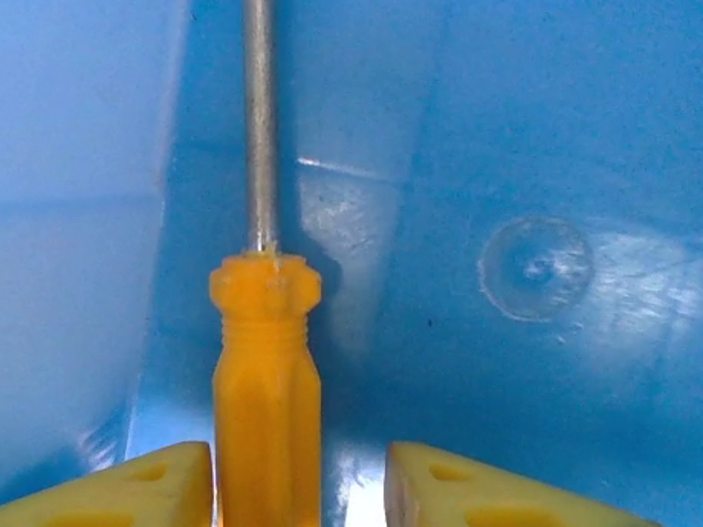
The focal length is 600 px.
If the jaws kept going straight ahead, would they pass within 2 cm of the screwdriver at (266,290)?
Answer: no
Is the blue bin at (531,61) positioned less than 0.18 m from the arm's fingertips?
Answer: yes
